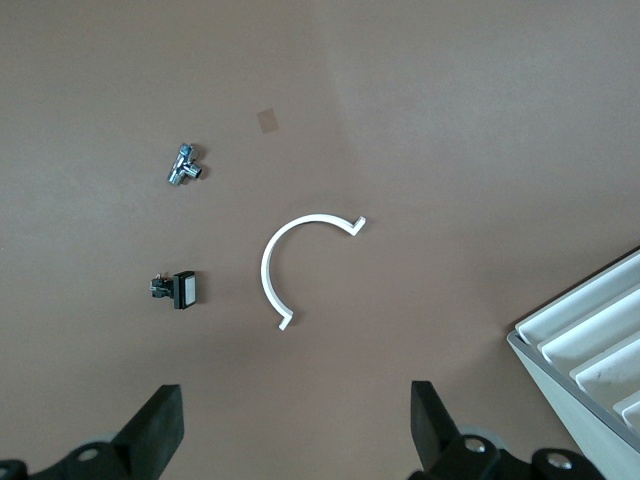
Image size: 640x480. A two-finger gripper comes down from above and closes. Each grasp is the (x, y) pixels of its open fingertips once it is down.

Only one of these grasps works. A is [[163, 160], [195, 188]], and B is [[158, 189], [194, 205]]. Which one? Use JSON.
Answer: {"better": "A", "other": "misses"}

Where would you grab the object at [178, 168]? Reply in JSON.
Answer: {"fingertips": [[171, 159], [207, 177]]}

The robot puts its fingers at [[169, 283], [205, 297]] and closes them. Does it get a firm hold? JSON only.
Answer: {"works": true}

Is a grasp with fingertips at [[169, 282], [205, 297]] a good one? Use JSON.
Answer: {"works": true}

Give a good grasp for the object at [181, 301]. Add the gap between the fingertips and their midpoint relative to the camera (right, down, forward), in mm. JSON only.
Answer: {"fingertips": [[180, 314], [191, 261]], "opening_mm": 82, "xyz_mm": [-200, 64, 563]}

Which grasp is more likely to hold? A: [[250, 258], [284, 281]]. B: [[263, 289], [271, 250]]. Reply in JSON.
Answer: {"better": "A", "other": "finger_hits_object"}

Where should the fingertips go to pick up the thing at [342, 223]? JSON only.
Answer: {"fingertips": [[267, 232], [284, 245]]}

